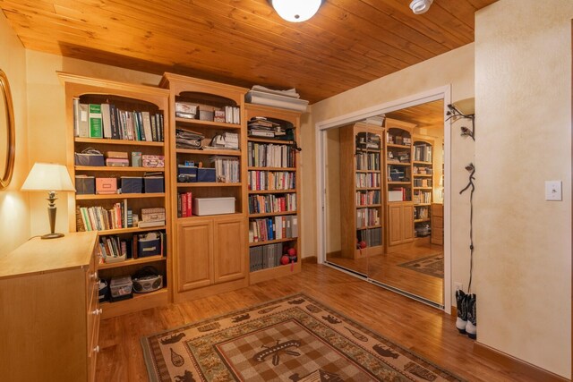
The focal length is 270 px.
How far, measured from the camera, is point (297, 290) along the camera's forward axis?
120 inches

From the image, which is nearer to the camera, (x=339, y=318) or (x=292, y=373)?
(x=292, y=373)

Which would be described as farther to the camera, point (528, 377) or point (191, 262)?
point (191, 262)

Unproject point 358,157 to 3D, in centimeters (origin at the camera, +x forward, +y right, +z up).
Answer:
(375, 100, 47)

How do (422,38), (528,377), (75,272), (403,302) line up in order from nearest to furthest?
(75,272)
(528,377)
(422,38)
(403,302)

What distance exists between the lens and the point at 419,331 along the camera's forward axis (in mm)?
2172

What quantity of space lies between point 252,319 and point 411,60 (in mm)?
2893

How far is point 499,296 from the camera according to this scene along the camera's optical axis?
1.77m

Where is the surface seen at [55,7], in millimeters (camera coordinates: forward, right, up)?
(1820, -1562, 1239)

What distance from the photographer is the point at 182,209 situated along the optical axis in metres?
2.86

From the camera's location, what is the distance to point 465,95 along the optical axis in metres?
2.35

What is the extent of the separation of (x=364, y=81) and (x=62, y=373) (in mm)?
3551

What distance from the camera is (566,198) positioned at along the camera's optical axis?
4.92ft

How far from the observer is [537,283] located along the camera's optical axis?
1.61 metres

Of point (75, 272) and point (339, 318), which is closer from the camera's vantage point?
point (75, 272)

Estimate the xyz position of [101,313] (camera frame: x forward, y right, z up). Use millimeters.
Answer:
(2383, -1633, -1084)

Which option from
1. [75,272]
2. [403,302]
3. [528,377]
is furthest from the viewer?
[403,302]

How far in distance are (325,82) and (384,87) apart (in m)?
0.68

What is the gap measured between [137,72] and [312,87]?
6.54 feet

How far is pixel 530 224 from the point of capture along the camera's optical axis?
5.38 ft

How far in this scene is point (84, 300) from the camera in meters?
1.31

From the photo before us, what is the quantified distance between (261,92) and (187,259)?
6.75 feet

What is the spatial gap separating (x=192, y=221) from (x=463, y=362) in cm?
252
